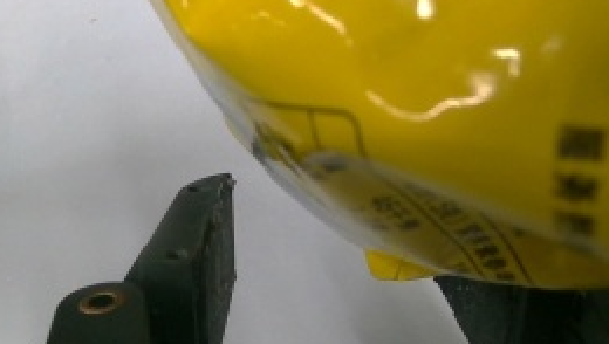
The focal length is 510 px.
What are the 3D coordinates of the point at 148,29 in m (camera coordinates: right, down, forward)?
(-0.076, -0.070, 0.250)

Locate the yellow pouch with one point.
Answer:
[504, 73]

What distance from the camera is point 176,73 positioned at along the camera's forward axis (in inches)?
8.93

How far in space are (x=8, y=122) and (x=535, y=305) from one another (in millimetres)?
232

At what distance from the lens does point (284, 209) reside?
0.564 ft

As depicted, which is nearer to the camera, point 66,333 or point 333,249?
point 66,333

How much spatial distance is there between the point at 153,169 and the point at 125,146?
0.067 ft

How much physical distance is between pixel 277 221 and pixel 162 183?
0.050m

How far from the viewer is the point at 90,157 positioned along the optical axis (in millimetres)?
205

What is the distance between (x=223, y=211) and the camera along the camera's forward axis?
0.098 m

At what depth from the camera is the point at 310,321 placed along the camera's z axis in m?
0.146

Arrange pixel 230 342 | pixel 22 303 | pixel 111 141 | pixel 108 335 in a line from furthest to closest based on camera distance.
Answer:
1. pixel 111 141
2. pixel 22 303
3. pixel 230 342
4. pixel 108 335

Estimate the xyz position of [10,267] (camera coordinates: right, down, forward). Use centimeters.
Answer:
(-10.6, 3.5, 17.9)

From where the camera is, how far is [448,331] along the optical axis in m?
0.137

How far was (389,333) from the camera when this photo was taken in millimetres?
140

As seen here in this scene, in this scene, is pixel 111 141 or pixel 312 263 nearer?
pixel 312 263

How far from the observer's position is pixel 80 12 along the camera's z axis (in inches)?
10.63

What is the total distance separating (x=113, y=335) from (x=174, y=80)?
176 millimetres
